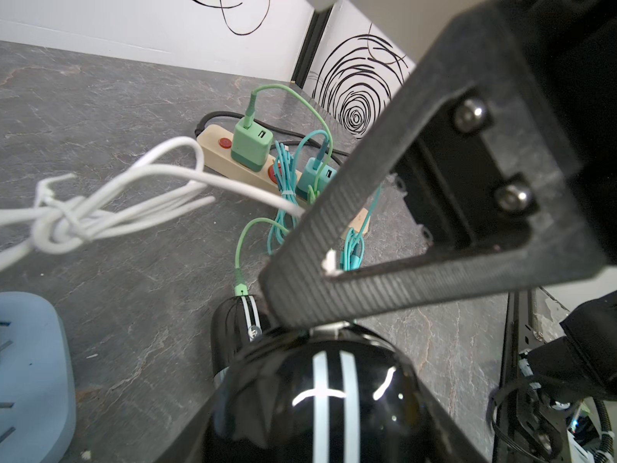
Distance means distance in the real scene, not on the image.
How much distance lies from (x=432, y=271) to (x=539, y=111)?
41mm

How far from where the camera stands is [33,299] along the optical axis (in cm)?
16.2

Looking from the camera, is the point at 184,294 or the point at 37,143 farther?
the point at 37,143

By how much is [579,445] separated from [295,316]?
47.3 cm

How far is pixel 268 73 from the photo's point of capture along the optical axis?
0.701 metres

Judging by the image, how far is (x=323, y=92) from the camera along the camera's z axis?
763 millimetres

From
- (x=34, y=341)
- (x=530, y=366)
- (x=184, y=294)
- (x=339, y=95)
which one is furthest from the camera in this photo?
(x=339, y=95)

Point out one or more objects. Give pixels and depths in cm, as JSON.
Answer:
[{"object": "black shaver", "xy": [314, 392], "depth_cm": 5.8}]

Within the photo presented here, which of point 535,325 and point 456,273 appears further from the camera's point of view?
point 535,325

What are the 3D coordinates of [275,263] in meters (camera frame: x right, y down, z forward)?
(-0.008, 0.007, 0.063)

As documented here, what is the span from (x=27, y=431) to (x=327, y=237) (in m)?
0.178

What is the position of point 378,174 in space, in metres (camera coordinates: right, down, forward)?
(0.017, -0.013, 0.062)

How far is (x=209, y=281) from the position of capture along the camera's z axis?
0.815 feet

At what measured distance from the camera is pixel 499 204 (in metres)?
0.062

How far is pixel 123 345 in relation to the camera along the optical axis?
0.624 ft

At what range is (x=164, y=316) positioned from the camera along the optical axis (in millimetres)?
214

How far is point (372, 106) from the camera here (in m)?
0.685

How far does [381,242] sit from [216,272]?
0.842 ft
